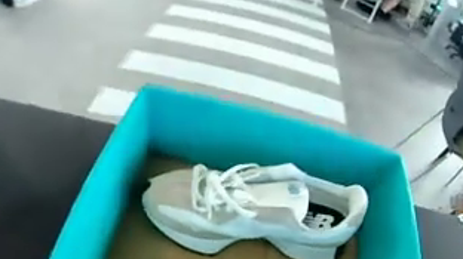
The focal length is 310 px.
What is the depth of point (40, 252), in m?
0.373
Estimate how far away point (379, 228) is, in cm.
39.7
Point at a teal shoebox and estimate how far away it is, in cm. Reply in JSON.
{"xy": [218, 133], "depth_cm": 42.8}
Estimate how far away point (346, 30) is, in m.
2.795
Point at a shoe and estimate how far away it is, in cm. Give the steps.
Pixel: (202, 207)
Endpoints: (142, 198), (361, 220)
Apparent size = sqrt((361 - 142)^2 + (220 - 198)^2) = 220 px
True size ≈ 26.9 cm
Distance = focal length * true size / apparent size = 310 * 26.9 / 220 = 37.9 cm
